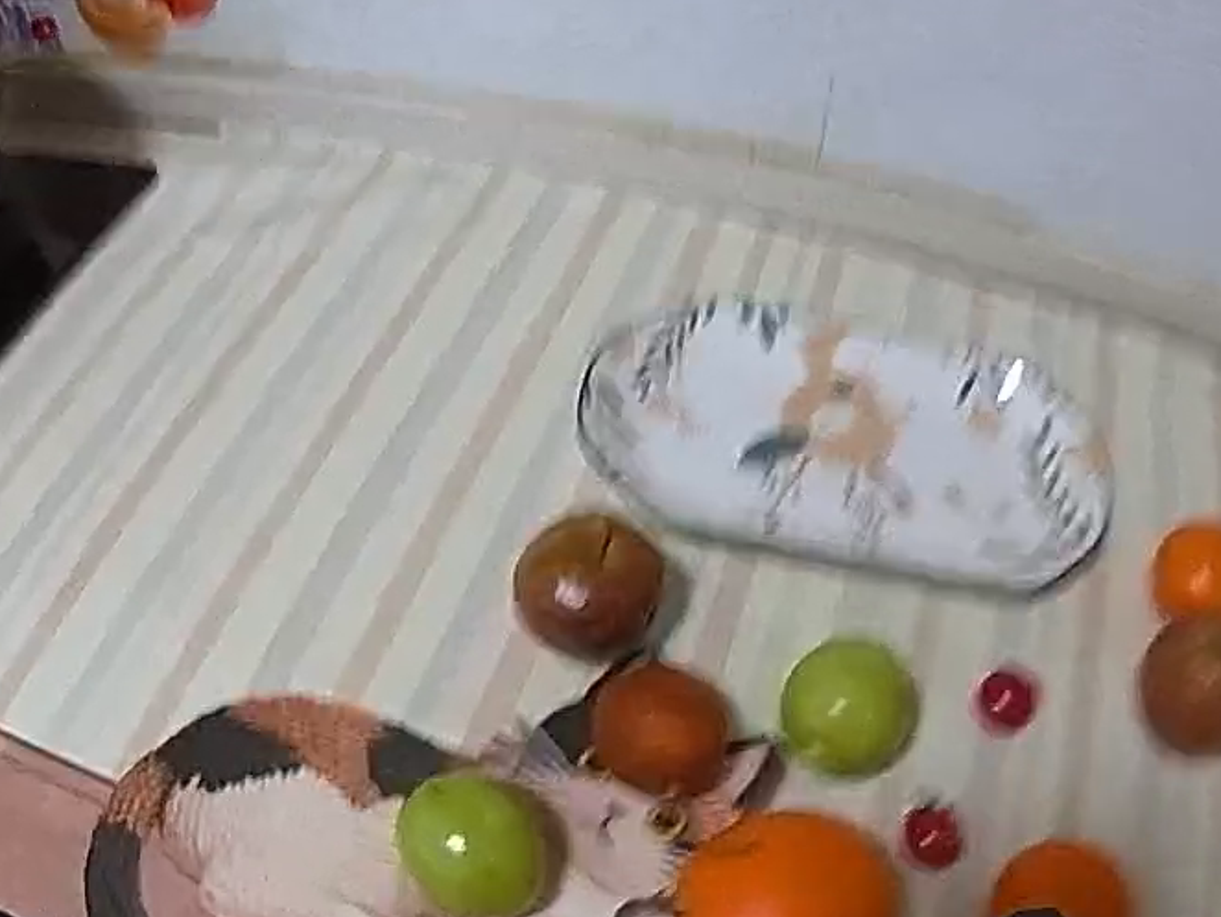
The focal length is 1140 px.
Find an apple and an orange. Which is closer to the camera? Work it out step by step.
Apple: pixel (849, 702), depth ≈ 44.8 cm
Orange: pixel (788, 901), depth ≈ 38.4 cm
Depths: 38.4 < 44.8
Answer: orange
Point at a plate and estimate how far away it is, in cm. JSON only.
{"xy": [747, 419], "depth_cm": 58.9}
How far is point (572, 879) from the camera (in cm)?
44.9
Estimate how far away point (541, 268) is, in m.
0.675
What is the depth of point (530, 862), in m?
0.422
